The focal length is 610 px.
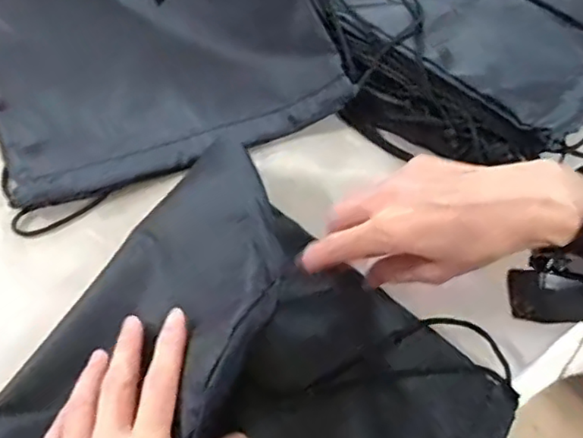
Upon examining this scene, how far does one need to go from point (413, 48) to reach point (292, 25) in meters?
0.105

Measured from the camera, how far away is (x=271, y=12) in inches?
20.01

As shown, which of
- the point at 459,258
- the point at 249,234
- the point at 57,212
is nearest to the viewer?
the point at 459,258

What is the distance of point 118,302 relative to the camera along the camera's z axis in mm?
412

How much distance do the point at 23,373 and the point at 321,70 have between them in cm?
30.1

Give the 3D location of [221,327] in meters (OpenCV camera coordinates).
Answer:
(-0.039, 0.061, 0.367)

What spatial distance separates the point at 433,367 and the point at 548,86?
0.254 m

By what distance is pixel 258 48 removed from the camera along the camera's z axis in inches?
19.91

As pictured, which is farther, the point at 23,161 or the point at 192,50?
the point at 192,50

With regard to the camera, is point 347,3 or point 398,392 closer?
point 398,392

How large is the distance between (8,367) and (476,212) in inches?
12.30

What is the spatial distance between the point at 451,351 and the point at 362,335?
0.194ft

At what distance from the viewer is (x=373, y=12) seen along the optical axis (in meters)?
0.521

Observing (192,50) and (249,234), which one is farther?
(192,50)

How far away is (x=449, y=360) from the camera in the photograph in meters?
0.406

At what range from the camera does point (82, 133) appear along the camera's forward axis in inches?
18.88

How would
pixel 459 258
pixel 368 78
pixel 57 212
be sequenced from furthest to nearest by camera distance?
pixel 368 78 > pixel 57 212 > pixel 459 258

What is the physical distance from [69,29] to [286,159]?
22.6cm

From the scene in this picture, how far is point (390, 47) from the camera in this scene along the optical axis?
1.635ft

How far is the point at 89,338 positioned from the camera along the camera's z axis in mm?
403

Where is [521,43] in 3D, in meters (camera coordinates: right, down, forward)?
(0.213, -0.162, 0.534)

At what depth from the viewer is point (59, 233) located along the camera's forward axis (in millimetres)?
452

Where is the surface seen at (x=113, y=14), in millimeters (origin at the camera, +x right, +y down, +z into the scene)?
(-157, -183, 531)
